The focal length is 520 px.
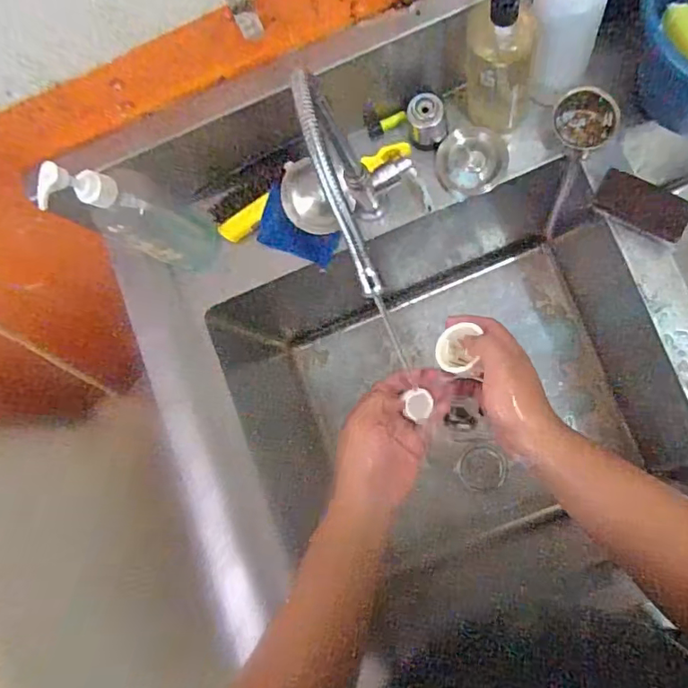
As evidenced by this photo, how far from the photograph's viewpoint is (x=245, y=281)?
70.9 centimetres

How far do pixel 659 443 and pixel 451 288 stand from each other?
0.43 metres

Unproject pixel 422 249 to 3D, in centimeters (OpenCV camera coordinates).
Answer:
(14.4, -16.0, 89.4)

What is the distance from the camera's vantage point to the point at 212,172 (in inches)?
26.02

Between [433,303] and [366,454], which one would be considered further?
[433,303]

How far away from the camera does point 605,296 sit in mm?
789

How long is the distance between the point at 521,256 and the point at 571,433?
0.51 metres

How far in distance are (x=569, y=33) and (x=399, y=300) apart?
1.611ft

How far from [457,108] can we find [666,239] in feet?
0.96

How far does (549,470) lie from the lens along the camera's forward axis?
1.363ft

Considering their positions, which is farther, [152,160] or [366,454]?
[152,160]

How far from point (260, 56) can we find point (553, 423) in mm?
466

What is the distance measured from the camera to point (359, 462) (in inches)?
17.65

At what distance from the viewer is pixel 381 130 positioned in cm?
65.8

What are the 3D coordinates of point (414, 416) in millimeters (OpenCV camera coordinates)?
(73, 72, 490)

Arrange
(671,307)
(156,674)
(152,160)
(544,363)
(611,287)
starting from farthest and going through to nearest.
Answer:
(156,674) > (544,363) > (611,287) > (152,160) > (671,307)

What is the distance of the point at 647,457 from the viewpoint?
733 millimetres

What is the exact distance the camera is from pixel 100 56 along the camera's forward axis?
53.9 cm

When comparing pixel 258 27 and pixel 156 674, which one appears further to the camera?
pixel 156 674

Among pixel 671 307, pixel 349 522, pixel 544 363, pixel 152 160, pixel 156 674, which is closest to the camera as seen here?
pixel 349 522

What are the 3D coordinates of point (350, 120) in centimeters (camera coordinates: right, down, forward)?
(1.6, -26.3, 64.2)

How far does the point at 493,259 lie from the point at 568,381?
250 mm

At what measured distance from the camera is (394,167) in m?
0.60
